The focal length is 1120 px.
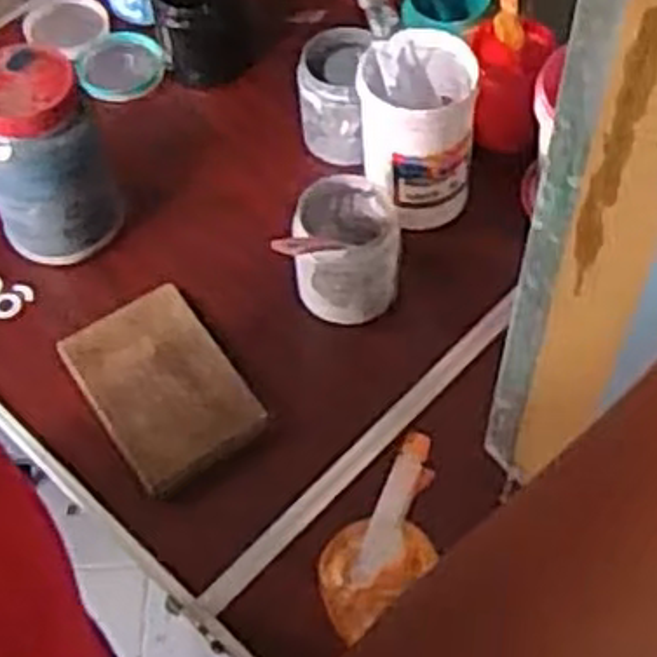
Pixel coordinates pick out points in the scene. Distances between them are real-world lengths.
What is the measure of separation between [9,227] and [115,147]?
0.516 feet

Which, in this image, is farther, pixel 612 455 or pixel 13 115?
pixel 13 115

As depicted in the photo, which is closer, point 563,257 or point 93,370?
point 563,257

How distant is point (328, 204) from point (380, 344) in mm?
123

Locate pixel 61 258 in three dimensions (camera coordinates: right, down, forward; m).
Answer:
(-0.226, -0.060, 0.962)

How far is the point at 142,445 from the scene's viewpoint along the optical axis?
850mm

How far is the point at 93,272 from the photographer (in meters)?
0.964

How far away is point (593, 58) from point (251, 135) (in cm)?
60.5

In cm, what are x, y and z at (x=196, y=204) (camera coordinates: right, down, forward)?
(-11.9, -11.2, 100.9)

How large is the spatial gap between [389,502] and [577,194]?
24.7 cm

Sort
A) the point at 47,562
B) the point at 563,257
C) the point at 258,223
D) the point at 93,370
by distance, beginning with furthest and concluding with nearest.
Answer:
the point at 258,223 → the point at 93,370 → the point at 563,257 → the point at 47,562

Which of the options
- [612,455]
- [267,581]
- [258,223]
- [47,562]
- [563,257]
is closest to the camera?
[612,455]

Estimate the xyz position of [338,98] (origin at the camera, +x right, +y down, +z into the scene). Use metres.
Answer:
(0.009, -0.197, 0.944)

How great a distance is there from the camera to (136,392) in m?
0.874

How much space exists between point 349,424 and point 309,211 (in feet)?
0.599

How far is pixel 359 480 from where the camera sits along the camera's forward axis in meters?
0.838

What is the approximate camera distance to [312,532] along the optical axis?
0.816 meters

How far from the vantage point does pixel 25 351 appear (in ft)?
3.056

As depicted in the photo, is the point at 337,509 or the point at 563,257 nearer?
the point at 563,257

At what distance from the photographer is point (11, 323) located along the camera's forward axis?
0.942m

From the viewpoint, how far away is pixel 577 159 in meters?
0.525

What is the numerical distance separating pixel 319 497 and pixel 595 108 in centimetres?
42.3

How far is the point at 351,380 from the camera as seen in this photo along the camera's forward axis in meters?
0.875
